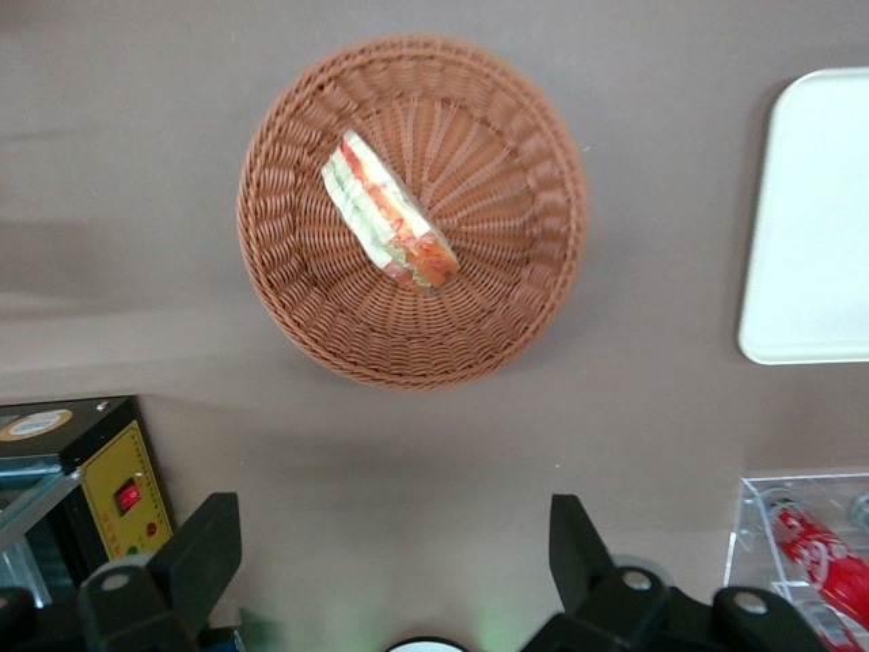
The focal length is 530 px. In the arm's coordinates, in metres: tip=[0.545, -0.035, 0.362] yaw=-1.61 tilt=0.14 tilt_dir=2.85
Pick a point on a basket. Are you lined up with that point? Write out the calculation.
Basket: at (471, 136)
Where the gripper would land: (435, 276)
Offset right in the picture ~ 0.034 m
Offset up in the picture ~ 0.125 m
Picture right, in the arm's axes = (cos(yaw), sin(yaw)) = (cos(-1.61), sin(-1.61)) = (-0.039, -0.999)
Picture up, in the arm's axes = (-sin(yaw), cos(yaw)) = (0.999, -0.039)
Move = offset right * picture right + offset up * picture up = 0.034 * (-0.039, -0.999) + 0.125 * (0.999, -0.039) = (0.124, -0.039) m
New position = tip + move = (0.545, -0.035) + (0.124, -0.039) = (0.669, -0.074) m
Distance to move = sqrt(0.124**2 + (-0.039)**2) = 0.130 m
Lined up (within 0.02 m)? 0.130 >= 0.02, so no
